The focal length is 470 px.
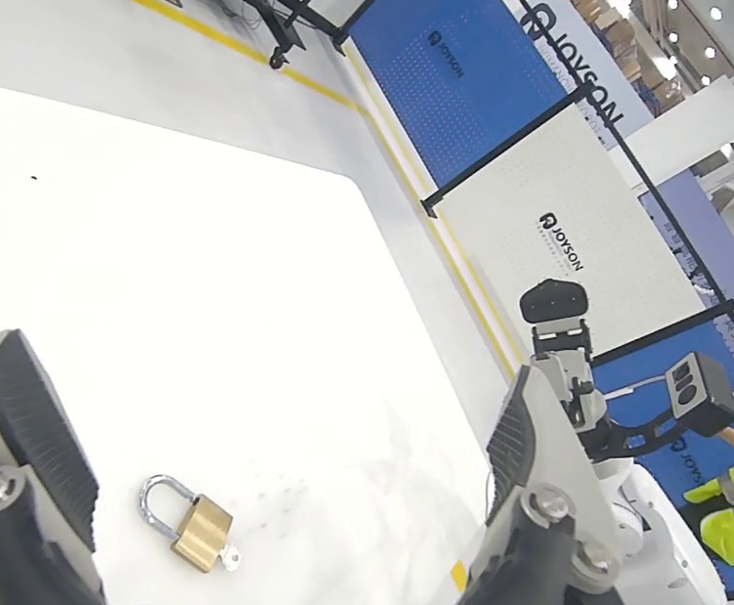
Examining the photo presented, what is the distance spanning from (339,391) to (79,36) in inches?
68.71

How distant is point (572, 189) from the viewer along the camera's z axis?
3.024 metres

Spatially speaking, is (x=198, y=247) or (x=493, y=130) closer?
(x=198, y=247)

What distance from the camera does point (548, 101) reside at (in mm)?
3053

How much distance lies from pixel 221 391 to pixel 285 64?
2842 mm

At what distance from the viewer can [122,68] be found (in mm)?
1646

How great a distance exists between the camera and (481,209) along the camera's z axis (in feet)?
10.830

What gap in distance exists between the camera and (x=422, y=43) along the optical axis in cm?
339.5

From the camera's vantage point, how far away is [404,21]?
11.279 ft

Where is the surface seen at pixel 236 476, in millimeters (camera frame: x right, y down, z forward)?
(-109, 146, 372)

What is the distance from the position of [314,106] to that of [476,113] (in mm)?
1080

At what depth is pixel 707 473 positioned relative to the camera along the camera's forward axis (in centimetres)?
278.1

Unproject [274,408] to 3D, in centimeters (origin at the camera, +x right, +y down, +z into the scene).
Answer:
(-9.0, 10.3, 44.5)

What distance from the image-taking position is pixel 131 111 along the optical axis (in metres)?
1.575

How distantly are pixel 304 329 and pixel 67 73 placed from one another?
4.835ft

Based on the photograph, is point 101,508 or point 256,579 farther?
point 256,579

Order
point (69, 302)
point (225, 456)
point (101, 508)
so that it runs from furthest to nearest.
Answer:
point (225, 456) > point (69, 302) > point (101, 508)

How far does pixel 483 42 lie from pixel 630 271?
66.32 inches

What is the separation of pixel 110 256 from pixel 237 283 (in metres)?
0.140

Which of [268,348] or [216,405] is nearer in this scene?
[216,405]

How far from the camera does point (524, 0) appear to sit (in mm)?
3077

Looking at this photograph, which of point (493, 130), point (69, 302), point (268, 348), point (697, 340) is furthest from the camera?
point (493, 130)

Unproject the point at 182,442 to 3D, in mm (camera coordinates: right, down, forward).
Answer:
(-145, 110, 346)
